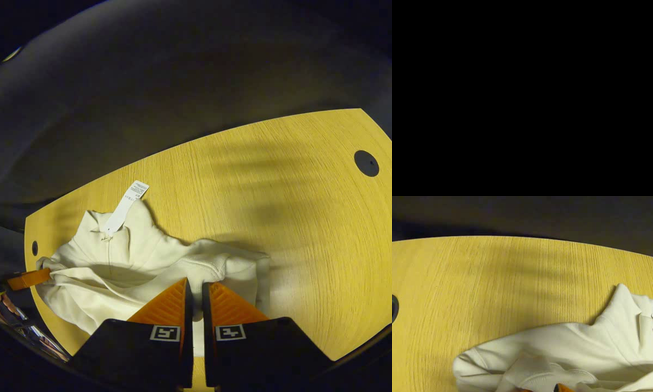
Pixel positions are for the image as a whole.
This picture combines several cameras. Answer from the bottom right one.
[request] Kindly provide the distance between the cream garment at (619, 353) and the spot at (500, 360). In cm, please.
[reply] around 13.0 centimeters
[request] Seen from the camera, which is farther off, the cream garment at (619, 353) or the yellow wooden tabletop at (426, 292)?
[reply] the yellow wooden tabletop
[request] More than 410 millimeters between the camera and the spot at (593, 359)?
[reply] no
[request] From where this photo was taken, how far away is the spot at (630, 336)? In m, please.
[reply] around 0.182 meters
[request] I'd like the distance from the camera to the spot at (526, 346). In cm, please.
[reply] around 17.2 centimeters
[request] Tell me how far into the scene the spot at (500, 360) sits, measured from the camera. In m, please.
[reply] around 0.166 meters
